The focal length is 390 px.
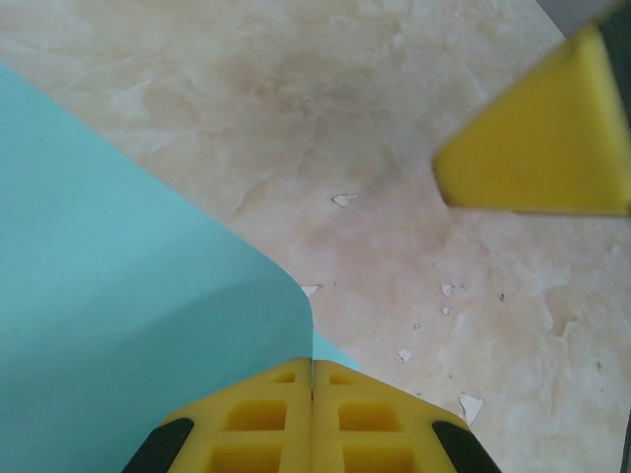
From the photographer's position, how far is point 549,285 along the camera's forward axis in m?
0.248

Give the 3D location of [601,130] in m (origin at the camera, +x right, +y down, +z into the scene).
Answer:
(0.053, -0.020, 0.070)

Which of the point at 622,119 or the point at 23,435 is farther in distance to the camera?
the point at 23,435

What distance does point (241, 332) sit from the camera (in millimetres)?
143

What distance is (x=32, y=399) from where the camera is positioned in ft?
0.354

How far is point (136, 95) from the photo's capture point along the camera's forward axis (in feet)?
0.527

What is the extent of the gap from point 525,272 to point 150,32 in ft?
0.810

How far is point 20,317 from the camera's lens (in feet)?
0.373

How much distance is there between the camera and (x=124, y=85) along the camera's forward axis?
16.0 centimetres

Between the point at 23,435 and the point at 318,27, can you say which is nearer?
the point at 23,435

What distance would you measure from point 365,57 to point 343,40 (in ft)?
0.056

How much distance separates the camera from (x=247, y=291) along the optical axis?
0.150 metres

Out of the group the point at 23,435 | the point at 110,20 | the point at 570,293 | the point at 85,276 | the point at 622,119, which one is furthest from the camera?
the point at 570,293

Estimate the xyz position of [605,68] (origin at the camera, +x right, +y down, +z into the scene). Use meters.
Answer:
(0.053, -0.031, 0.069)

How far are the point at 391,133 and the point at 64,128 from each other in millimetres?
166

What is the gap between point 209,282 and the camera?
0.144m

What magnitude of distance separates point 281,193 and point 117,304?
82 mm

